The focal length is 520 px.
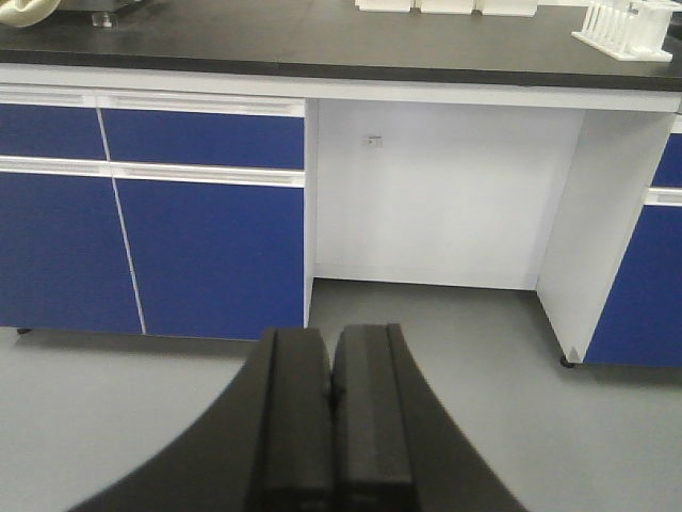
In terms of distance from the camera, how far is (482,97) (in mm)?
918

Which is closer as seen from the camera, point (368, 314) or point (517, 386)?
point (517, 386)

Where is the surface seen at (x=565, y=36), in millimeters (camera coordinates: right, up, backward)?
(504, 418, -1150)

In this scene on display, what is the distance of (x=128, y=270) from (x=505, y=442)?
89.8cm

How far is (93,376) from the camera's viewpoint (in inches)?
49.57

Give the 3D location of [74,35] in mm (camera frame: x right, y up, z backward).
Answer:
(-496, 377, -1028)

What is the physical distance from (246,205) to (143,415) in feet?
1.719

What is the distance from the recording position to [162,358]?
1307 millimetres

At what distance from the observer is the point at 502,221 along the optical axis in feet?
4.738

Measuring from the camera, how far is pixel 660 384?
1.276m

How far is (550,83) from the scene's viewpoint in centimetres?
89.8

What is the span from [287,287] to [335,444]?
1.105 metres

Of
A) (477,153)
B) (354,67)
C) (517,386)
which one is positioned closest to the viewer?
(354,67)

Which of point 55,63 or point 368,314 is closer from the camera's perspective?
point 55,63

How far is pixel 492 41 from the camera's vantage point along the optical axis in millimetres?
1095

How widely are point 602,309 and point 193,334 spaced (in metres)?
0.925

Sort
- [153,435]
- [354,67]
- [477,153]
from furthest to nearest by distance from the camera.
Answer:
[477,153], [153,435], [354,67]

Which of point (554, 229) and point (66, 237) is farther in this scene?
point (554, 229)

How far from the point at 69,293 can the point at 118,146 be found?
0.414 m

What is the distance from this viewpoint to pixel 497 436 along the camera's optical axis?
1.137 metres

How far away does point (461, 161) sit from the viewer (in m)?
1.363

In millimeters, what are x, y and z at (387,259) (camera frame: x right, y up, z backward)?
(164, -83, -1531)

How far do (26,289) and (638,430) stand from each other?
1.411 m
